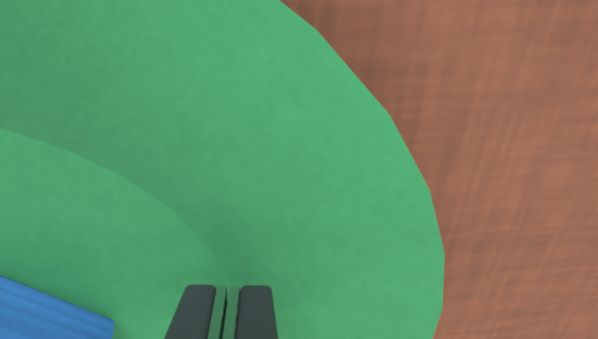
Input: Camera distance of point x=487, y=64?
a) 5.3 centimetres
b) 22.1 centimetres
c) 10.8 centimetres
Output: c) 10.8 centimetres
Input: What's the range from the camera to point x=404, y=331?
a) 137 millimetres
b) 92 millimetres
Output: a) 137 millimetres
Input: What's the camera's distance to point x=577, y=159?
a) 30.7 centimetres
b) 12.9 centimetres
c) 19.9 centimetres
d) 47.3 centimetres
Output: b) 12.9 centimetres
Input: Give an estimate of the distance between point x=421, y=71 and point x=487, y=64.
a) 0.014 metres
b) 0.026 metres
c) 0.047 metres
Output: a) 0.014 metres
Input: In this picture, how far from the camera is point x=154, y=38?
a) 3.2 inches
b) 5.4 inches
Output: a) 3.2 inches
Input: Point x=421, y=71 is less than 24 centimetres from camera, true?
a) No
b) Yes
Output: b) Yes
